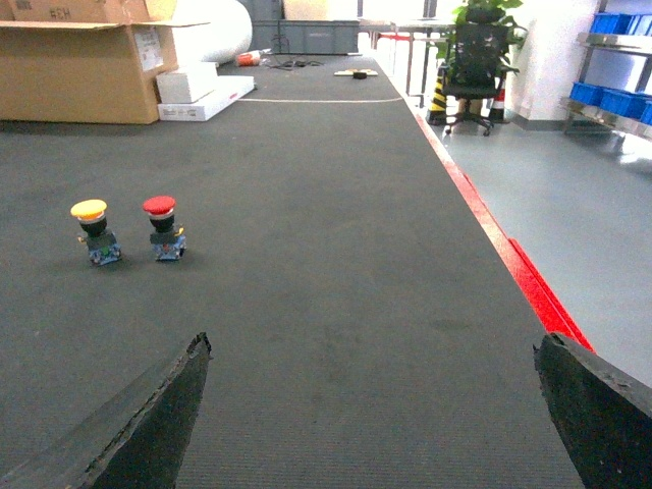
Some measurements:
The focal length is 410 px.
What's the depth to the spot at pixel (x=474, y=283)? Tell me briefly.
I'd estimate 19.6 inches.
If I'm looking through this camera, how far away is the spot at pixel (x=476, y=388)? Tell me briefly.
The depth is 14.1 inches.
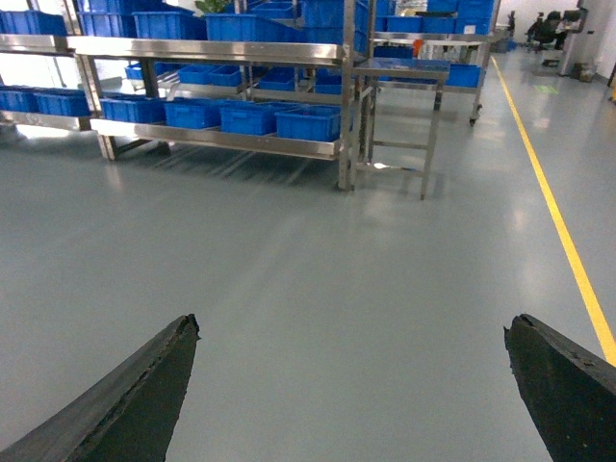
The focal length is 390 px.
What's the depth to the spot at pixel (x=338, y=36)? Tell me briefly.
I'd estimate 97.9 inches.
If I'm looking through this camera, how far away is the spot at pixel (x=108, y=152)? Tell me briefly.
The depth is 119.7 inches.
